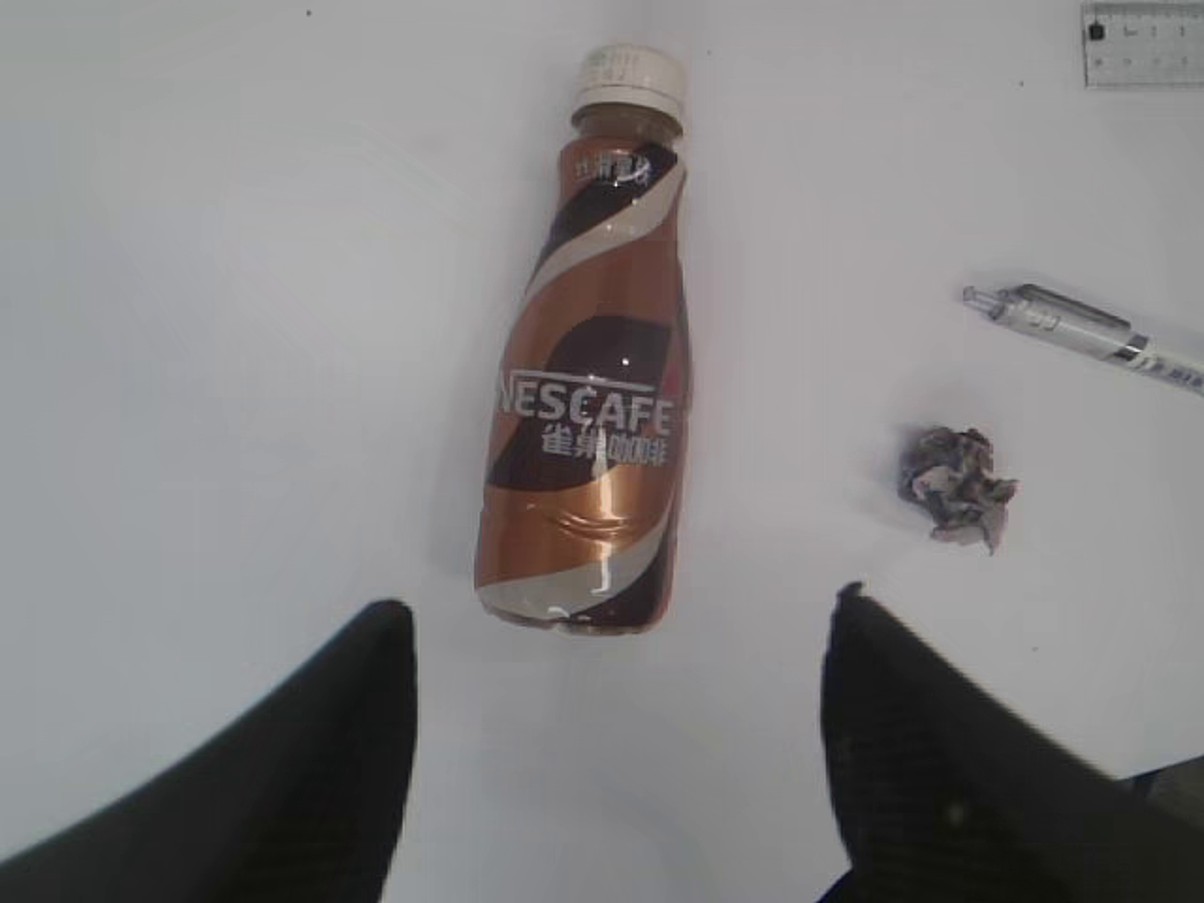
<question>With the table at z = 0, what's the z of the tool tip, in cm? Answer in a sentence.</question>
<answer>I'd estimate 18.2 centimetres.</answer>
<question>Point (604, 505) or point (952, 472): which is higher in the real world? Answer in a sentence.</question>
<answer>Point (604, 505) is higher.</answer>
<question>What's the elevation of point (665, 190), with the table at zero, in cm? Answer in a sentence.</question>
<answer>It's 4.1 centimetres up.</answer>
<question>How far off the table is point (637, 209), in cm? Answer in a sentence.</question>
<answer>Its height is 4.4 centimetres.</answer>
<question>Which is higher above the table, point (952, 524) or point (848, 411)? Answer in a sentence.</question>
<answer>Point (952, 524) is higher.</answer>
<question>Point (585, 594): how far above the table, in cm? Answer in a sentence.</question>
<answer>Its height is 5.8 centimetres.</answer>
